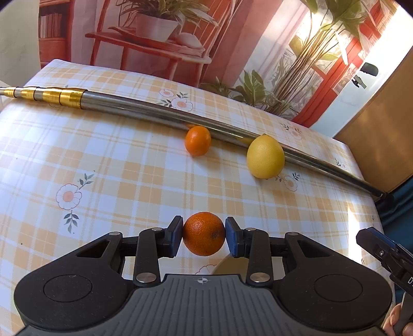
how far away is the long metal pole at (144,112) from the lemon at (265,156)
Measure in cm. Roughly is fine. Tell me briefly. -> Somewhere around 17 centimetres.
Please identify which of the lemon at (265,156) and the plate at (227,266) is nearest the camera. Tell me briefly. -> That would be the plate.
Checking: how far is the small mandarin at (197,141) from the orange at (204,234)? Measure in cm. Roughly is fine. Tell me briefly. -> Somewhere around 14 centimetres.
